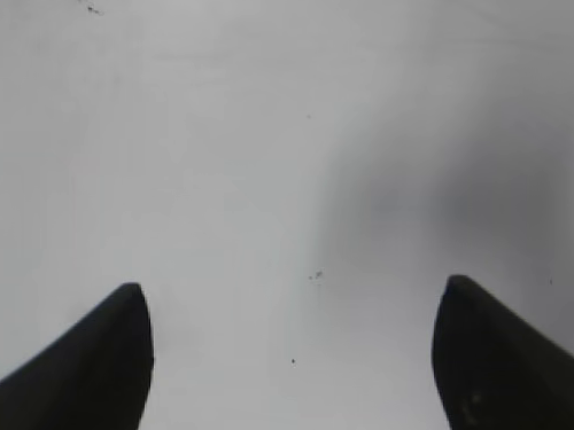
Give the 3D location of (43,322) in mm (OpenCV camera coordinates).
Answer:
(-130, 58, 306)

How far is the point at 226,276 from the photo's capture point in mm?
290

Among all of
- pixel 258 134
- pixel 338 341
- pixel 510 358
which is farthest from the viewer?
pixel 338 341

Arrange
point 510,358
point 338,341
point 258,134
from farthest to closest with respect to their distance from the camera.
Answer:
point 338,341
point 258,134
point 510,358

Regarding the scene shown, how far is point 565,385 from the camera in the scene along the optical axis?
0.078 meters

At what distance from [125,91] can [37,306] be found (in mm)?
127

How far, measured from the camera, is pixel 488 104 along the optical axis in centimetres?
25.3

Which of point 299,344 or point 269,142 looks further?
point 299,344

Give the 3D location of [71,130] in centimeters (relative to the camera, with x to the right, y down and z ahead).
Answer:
(-10.2, -4.0, 27.2)

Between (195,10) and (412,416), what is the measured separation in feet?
0.769

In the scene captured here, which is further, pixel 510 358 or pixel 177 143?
pixel 177 143

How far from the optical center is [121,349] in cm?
10.2

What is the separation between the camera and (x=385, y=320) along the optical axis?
290mm

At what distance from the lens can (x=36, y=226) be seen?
0.289 m

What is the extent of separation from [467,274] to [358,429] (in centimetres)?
10.7

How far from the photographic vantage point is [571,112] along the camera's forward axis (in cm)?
25.1

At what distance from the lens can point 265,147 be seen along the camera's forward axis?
26.7 cm

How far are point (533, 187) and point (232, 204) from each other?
0.143m

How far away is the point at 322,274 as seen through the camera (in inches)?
11.23

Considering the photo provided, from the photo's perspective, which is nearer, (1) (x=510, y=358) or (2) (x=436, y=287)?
(1) (x=510, y=358)

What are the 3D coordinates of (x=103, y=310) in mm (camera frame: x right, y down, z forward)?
(-34, 18, 105)

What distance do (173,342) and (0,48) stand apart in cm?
16.6

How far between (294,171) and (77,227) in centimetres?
11.4
